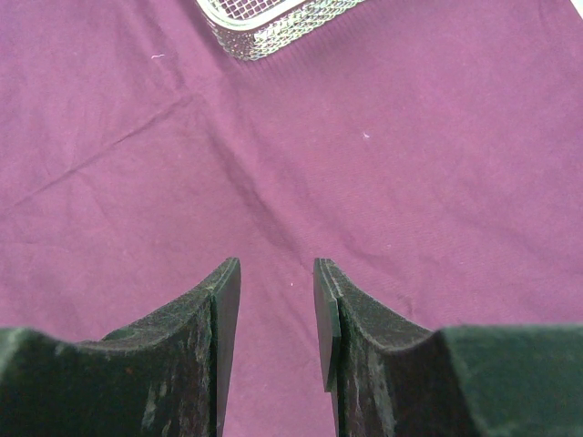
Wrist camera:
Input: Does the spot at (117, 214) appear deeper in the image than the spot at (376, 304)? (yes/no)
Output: yes
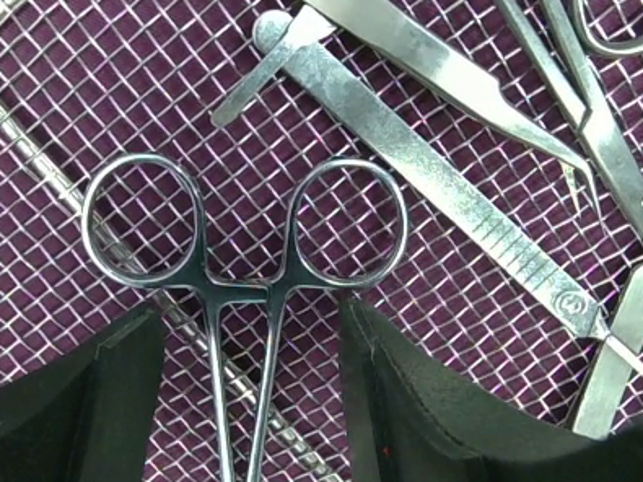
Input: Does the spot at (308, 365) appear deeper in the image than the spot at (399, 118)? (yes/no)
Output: yes
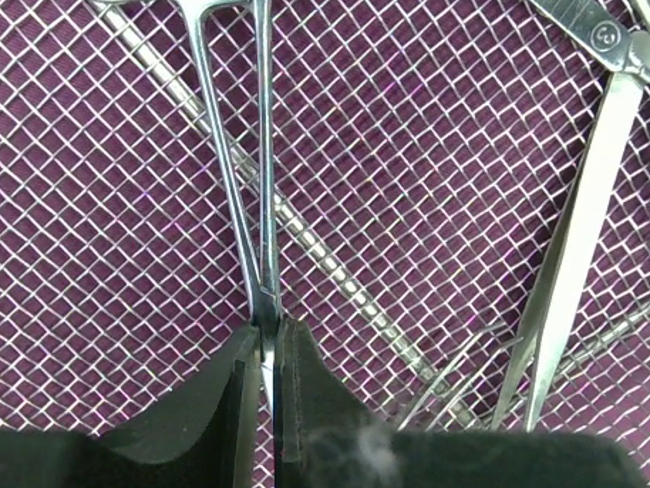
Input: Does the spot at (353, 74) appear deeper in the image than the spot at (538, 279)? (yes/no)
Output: no
